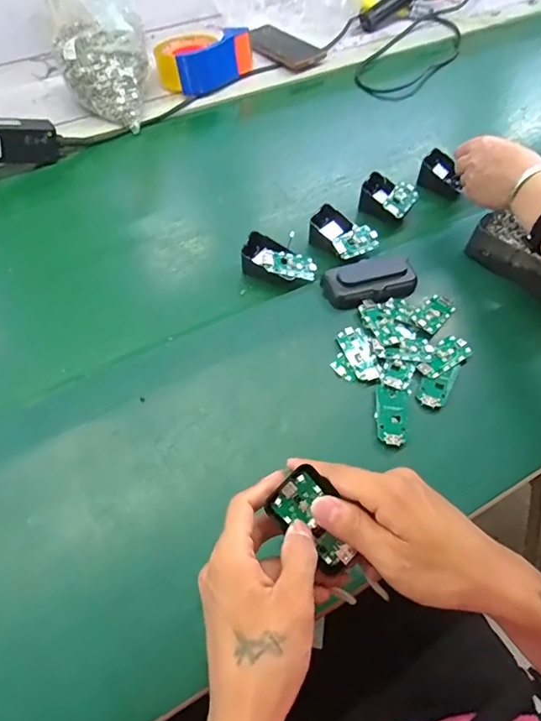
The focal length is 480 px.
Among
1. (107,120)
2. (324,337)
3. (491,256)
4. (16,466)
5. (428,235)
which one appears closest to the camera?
(16,466)

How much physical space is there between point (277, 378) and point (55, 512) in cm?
23.9

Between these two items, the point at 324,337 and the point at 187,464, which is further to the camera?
the point at 324,337

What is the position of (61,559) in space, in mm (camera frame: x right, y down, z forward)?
(-172, 165, 400)

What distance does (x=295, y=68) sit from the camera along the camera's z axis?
0.83 metres

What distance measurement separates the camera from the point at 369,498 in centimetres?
30.6

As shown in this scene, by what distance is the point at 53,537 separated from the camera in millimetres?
410

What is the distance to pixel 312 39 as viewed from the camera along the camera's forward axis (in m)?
0.88

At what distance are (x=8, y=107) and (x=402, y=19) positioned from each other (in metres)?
0.76

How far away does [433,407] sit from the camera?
0.49m

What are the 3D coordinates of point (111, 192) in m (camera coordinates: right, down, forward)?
(-0.262, -0.276, 0.790)

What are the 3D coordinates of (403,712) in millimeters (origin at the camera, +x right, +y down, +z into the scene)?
(127, 337, 466)

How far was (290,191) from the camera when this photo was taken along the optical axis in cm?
68.4

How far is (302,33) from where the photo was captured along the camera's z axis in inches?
35.32

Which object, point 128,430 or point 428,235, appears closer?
point 128,430

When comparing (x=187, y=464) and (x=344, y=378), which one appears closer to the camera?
(x=187, y=464)

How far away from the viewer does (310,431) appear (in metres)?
0.48

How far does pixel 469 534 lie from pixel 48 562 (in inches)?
12.87

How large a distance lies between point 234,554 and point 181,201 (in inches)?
28.38

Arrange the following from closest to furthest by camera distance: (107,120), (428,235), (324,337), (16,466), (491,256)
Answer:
1. (16,466)
2. (324,337)
3. (491,256)
4. (428,235)
5. (107,120)

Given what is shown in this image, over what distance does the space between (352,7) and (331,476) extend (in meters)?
0.95

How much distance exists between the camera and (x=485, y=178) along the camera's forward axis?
0.54 metres
